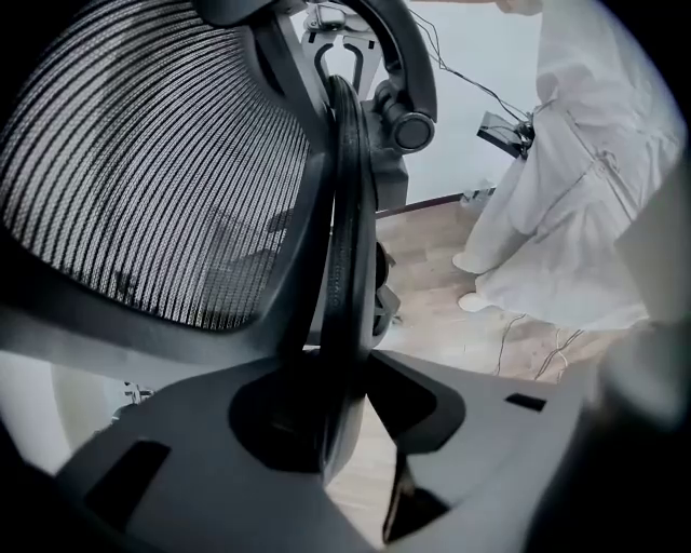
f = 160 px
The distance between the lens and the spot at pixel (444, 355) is 79.8 cm.
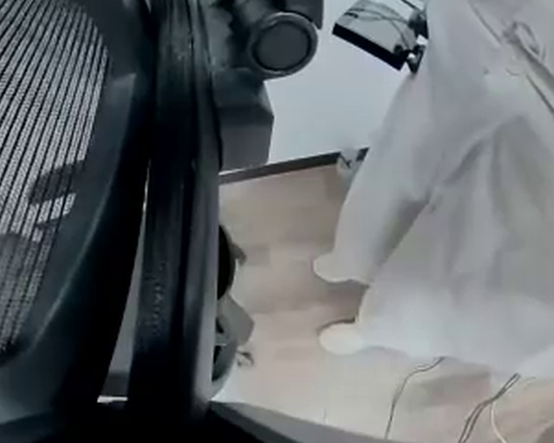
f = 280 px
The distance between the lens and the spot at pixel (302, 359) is 93.5 cm.
